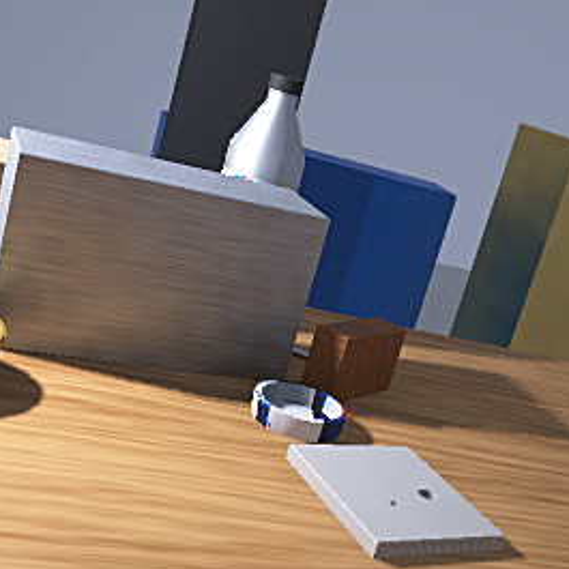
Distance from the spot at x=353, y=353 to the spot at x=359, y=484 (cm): 15.7
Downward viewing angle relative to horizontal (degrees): 14
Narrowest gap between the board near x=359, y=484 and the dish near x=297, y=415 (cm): 2.1
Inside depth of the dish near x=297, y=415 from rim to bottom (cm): 1.4
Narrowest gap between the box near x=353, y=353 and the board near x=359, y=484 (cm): 8.2
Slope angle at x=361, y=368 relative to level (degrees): 90
